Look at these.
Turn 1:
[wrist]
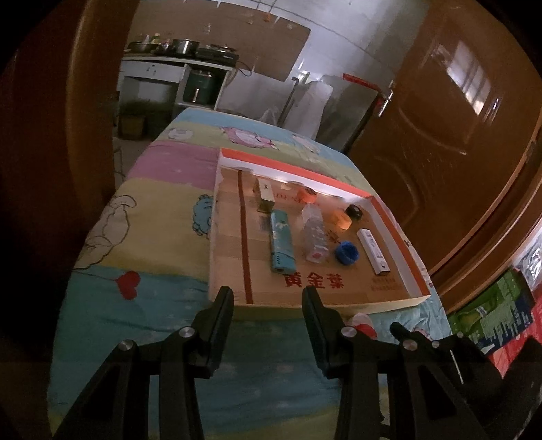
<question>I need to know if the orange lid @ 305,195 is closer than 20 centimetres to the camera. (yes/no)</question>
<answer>No</answer>
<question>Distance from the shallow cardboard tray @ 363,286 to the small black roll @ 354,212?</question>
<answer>Straight line: 14.5 centimetres.</answer>
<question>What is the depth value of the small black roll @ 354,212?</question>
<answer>It's about 34.2 centimetres away.</answer>
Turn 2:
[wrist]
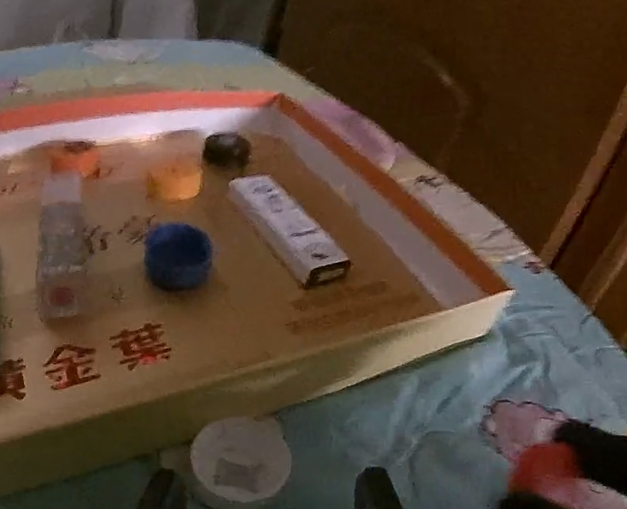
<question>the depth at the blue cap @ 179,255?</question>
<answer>That's 20.5 centimetres.</answer>
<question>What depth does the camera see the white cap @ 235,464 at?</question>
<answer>Maybe 13.4 centimetres.</answer>
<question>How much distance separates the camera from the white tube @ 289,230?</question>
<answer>It's about 23.7 centimetres away.</answer>
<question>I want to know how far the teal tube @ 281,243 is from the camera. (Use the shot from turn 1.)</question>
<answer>Somewhere near 21.7 centimetres.</answer>
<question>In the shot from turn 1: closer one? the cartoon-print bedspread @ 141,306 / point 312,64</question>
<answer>That would be the cartoon-print bedspread @ 141,306.</answer>
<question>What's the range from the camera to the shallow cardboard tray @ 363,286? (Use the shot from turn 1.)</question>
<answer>It's 23.5 centimetres away.</answer>
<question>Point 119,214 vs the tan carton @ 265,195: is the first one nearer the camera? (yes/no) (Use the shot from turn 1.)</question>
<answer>Yes</answer>
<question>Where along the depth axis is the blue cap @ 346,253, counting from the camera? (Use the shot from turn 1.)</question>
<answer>25.0 centimetres from the camera.</answer>
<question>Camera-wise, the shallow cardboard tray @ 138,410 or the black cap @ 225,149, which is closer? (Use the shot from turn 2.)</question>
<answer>That's the shallow cardboard tray.</answer>
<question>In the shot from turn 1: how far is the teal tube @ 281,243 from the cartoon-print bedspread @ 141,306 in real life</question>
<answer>About 14.6 centimetres, straight-line.</answer>
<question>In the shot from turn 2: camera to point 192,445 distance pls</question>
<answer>Its depth is about 14.6 centimetres.</answer>
